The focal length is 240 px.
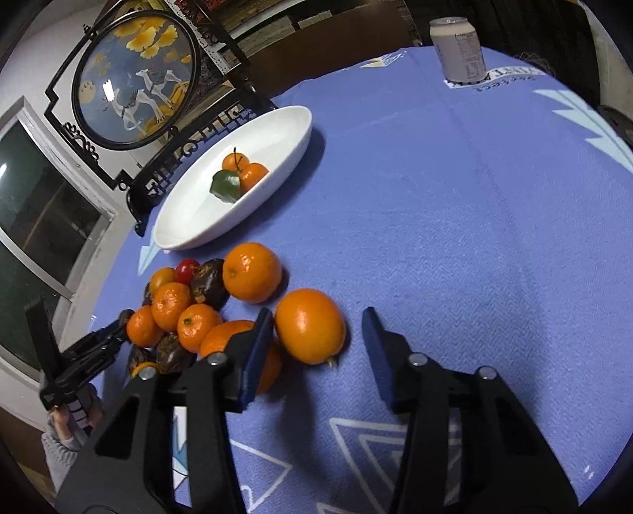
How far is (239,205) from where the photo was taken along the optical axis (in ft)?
0.623

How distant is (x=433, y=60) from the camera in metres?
0.287

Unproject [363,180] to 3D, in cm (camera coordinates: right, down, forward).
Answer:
(3.8, -5.8, 19.1)

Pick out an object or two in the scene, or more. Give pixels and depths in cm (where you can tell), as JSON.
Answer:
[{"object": "pale drink can", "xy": [459, 49]}, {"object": "round painted screen", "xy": [134, 79]}, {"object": "smooth orange", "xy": [311, 325], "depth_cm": 10.8}]

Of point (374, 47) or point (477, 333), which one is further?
point (374, 47)

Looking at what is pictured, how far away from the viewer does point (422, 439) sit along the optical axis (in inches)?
1.63

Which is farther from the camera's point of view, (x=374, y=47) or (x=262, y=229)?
(x=374, y=47)

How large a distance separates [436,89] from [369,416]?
340 mm

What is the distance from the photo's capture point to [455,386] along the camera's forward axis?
62mm

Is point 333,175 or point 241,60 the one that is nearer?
point 333,175

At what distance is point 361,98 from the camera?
0.967 ft

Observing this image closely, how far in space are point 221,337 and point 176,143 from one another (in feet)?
1.501

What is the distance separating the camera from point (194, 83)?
1.101 feet

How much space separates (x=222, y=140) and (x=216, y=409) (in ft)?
1.345

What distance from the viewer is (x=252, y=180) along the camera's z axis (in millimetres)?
205

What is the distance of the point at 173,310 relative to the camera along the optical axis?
0.560 ft

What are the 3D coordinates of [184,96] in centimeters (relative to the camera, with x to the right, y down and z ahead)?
(-25.3, -29.7, 34.6)

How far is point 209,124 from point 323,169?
335 millimetres
